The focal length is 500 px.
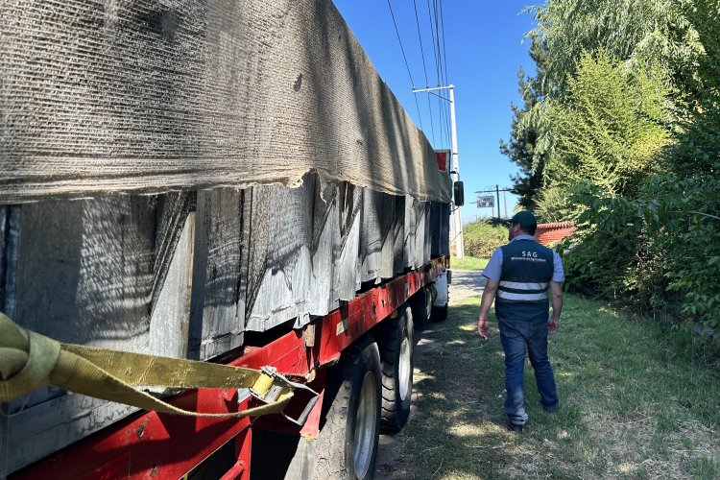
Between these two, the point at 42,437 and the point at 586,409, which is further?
the point at 586,409

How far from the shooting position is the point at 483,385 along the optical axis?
5.42 m

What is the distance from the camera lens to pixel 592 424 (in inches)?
170

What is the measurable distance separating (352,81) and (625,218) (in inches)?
115

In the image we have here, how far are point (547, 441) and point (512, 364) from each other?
67cm

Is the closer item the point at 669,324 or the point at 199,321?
the point at 199,321

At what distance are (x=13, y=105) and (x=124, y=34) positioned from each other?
282 mm

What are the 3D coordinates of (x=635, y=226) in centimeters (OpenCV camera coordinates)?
(238, -12, 430)

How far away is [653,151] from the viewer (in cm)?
956

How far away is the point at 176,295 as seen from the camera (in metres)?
1.29

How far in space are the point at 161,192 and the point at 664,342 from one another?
7.23 meters

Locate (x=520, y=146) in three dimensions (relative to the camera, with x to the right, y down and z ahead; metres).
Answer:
(8.93, -5.20, 27.58)

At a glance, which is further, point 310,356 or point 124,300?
point 310,356

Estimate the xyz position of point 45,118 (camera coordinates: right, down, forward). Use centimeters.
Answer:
(-55, -21, 87)

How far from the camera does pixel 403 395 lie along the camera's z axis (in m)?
4.51

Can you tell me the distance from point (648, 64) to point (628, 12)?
1756 millimetres

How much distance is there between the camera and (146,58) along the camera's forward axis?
1.06m

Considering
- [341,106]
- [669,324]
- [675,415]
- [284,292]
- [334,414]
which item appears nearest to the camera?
[284,292]

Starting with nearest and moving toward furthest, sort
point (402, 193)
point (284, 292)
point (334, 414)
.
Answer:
point (284, 292) → point (334, 414) → point (402, 193)

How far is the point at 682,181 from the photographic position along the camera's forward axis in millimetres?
4250

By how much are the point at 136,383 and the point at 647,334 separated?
7682 millimetres

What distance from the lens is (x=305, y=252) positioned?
79.2 inches

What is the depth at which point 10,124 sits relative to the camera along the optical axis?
2.68ft
